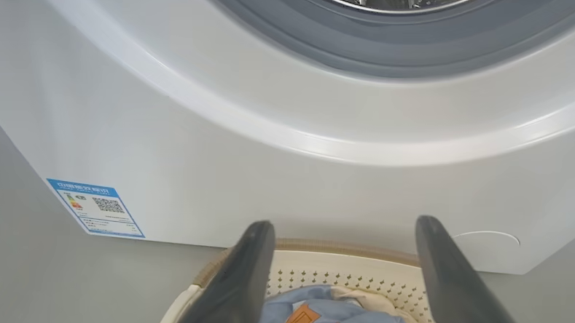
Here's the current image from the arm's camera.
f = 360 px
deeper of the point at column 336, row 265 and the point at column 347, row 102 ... the point at column 336, row 265
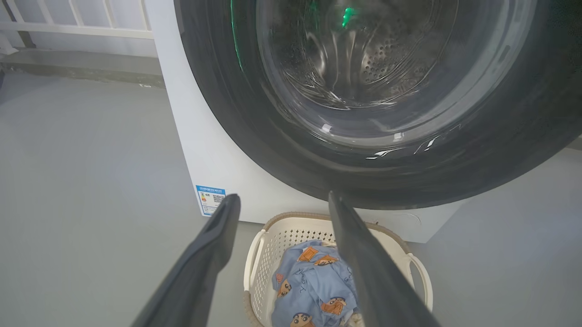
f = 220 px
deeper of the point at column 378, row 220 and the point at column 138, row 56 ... the point at column 138, row 56
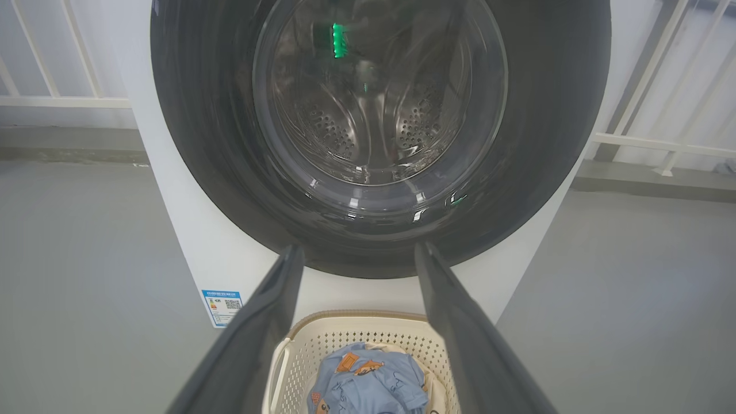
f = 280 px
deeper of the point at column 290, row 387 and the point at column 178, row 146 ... the point at column 290, row 387
